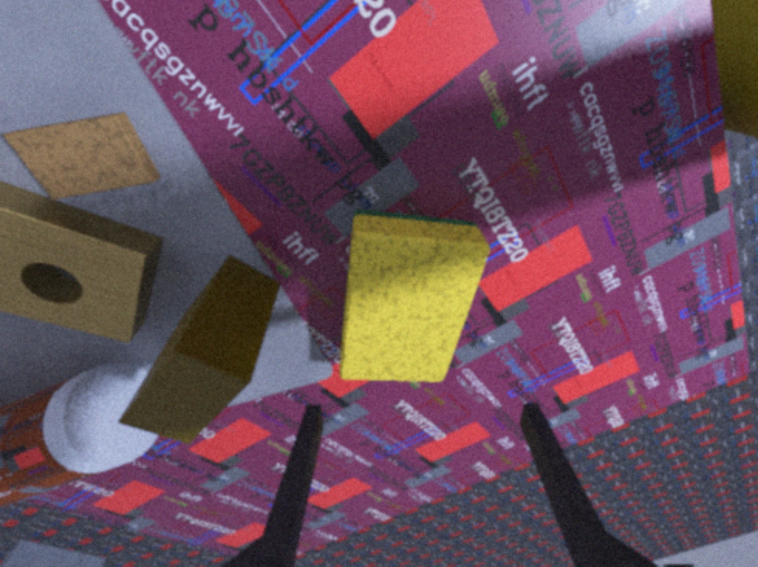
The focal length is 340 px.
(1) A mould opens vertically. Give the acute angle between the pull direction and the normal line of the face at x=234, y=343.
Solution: 90°.
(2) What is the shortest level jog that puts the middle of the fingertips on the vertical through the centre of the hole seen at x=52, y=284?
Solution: 0.185 m.
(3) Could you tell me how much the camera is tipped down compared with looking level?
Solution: 53°.
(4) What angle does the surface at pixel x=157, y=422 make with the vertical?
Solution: 90°.
